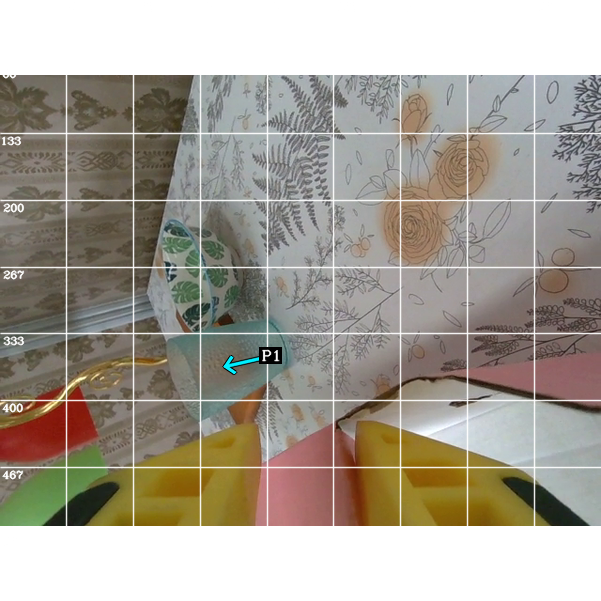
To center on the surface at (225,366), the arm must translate left.
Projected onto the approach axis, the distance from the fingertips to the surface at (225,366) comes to 7 inches.
